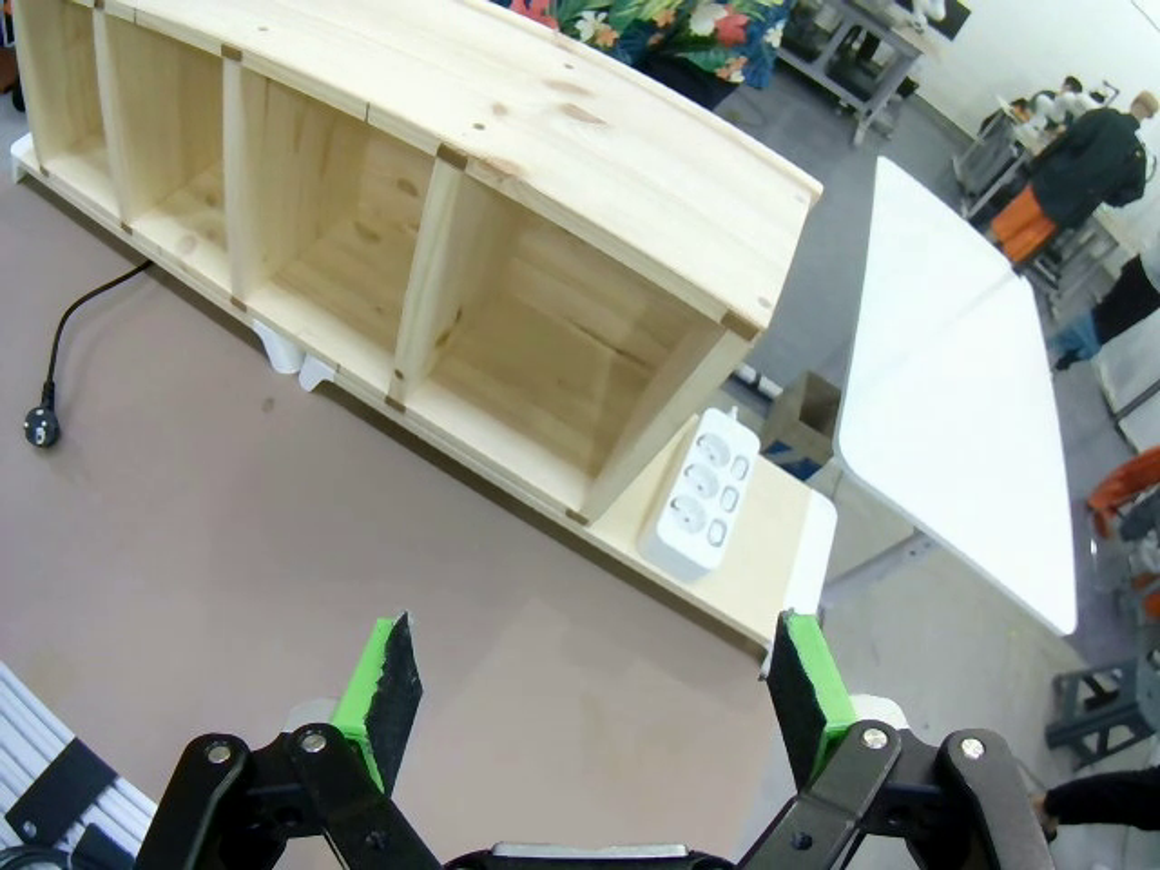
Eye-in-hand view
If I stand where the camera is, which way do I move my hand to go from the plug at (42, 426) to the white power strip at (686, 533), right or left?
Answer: right
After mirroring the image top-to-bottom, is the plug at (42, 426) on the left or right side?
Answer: left
